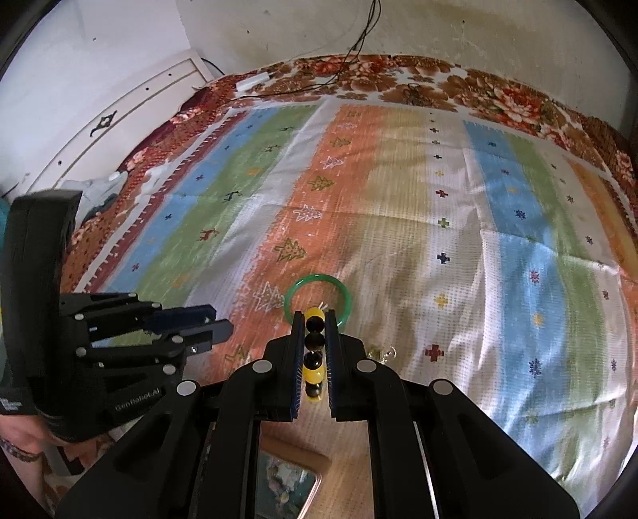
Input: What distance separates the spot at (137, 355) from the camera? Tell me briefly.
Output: About 9 cm from the camera.
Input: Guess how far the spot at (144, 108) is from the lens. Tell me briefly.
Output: Approximately 68 cm.
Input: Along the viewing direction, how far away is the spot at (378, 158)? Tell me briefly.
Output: Looks like 40 cm.
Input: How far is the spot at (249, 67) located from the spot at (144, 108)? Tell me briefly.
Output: Somewhere around 51 cm.
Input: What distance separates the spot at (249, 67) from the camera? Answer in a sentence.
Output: It's 85 cm away.
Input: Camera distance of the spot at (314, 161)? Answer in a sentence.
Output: The spot at (314, 161) sits about 42 cm away.
